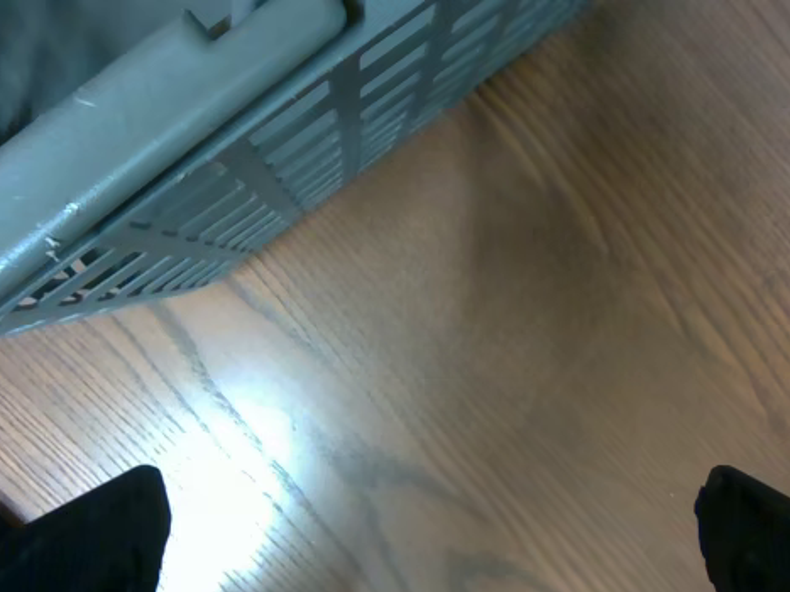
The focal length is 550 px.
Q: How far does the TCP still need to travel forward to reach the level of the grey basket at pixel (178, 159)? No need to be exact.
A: The grey basket at pixel (178, 159): 5 cm.
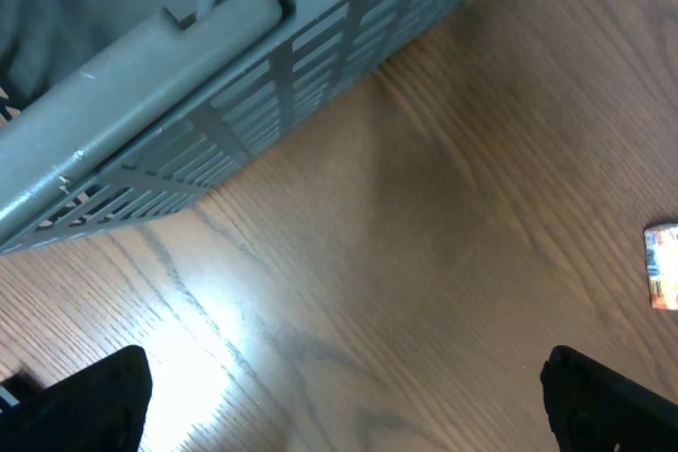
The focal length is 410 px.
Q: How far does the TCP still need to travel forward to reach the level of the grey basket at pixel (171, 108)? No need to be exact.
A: The grey basket at pixel (171, 108): 6 cm.
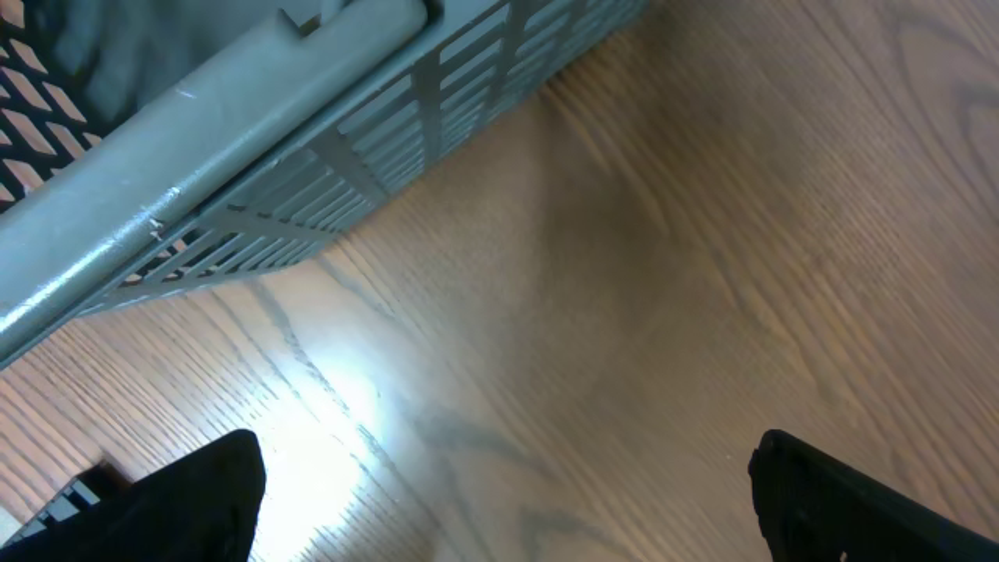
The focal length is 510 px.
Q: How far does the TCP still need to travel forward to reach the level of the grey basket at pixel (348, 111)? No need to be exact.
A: The grey basket at pixel (348, 111): 6 cm.
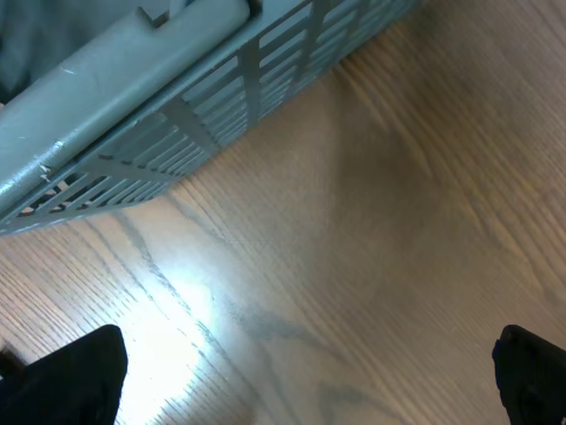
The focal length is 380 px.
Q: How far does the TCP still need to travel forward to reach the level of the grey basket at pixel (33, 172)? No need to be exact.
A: The grey basket at pixel (33, 172): 3 cm.
